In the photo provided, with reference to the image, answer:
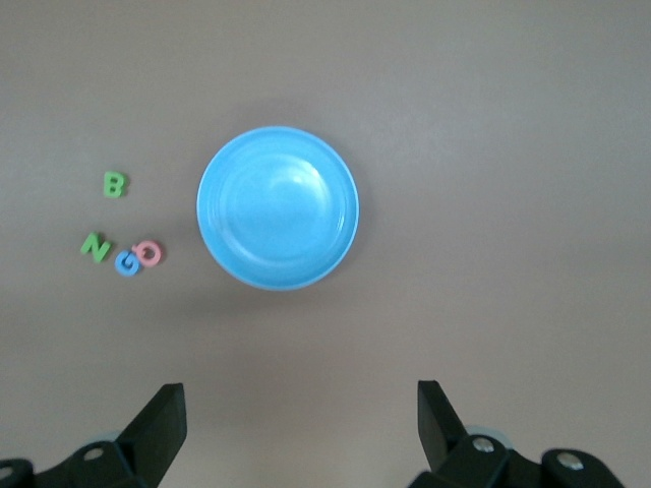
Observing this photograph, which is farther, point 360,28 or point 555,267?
point 555,267

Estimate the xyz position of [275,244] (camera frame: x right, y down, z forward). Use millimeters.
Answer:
(-68, -2, 507)

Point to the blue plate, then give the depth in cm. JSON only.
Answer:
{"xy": [278, 207], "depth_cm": 50.0}

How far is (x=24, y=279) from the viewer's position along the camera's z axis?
52.8 centimetres

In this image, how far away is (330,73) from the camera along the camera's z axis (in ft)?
1.55

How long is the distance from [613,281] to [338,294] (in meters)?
0.36

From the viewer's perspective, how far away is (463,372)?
53.4 centimetres

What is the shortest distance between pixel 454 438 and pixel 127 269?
1.647ft

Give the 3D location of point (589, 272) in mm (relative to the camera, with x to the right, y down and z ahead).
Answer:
(339, 35, 506)

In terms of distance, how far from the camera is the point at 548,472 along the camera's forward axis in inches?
3.71

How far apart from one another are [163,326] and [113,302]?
7.5 centimetres

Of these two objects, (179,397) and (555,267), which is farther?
(555,267)

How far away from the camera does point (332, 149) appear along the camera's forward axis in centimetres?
46.2

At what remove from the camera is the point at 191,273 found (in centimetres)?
52.1

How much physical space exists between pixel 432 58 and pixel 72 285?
1.801 ft

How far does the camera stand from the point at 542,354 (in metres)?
0.53

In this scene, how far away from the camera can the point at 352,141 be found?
486mm
